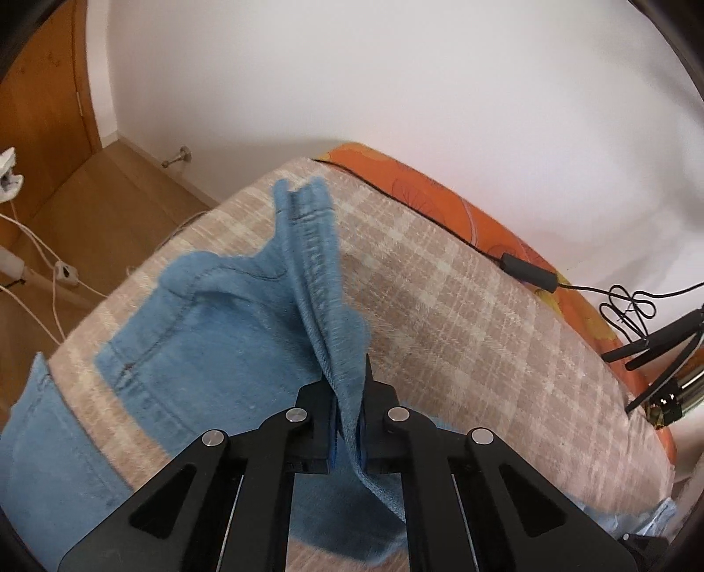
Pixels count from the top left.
Operator: Pixel 389,302 vs the orange sheet at 439,194: is the first one nearer the camera? (yes/no)
Robot: Yes
Operator: Pixel 199,283 vs the beige plaid bed cover at 461,317: is the first one nearer the camera? (yes/no)
Robot: Yes
Operator: Pixel 545,370 vs pixel 515,174: is the first one nearer the camera? (yes/no)
Robot: Yes
Operator: Pixel 534,430 vs pixel 477,194: is the first one nearer the camera? (yes/no)
Robot: Yes
Operator: Does the gap between the lens and pixel 244,162 exceed 120 cm? (yes/no)
Robot: No
